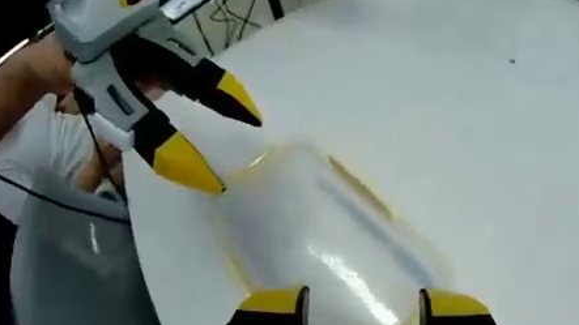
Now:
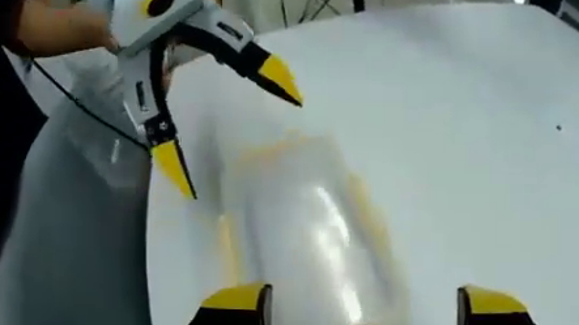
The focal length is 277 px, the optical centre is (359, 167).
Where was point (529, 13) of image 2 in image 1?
out of view
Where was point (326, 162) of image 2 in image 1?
[310, 167]
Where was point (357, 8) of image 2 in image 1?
[277, 16]
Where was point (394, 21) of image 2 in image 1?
[321, 14]
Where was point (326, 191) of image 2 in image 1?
[324, 193]
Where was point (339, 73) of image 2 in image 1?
[287, 79]
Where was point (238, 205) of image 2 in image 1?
[239, 241]
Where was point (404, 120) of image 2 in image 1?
[369, 101]
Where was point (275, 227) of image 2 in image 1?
[285, 249]
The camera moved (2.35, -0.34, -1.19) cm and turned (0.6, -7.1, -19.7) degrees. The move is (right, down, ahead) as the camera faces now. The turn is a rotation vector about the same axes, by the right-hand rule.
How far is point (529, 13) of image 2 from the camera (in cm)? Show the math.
Match in image 1: out of view, so can't triangulate
Estimated depth ≈ 66.8 cm
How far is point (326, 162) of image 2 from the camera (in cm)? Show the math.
Match in image 1: (310, 167)
Lens distortion: small
Without the rotation = (310, 167) rotated by (-0.6, 7.1, 19.7) degrees = (346, 159)
Parallax in x = 346 - 326 = 20 px
Pixels from centre = 346 - 359 = -13 px
Depth = (focal length * move right - pixels from centre * move ahead) / parallax = (277 * 2.35 - (-13) * (-1.19)) / 20 = (650.95 - 15.47) / 20 = 635.48 / 20 = 31.8 cm
